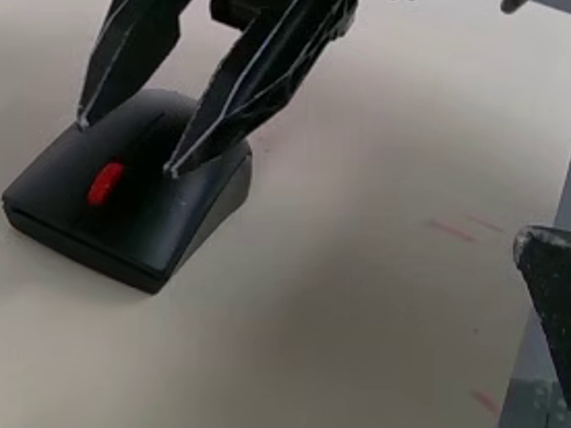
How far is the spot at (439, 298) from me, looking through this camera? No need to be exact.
28cm.
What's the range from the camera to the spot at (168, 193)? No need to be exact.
25cm.
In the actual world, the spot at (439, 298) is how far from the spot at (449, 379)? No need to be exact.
4cm.
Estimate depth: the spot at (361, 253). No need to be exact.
29cm.
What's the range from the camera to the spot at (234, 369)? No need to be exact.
22cm.
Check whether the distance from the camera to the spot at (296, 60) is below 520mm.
Yep.
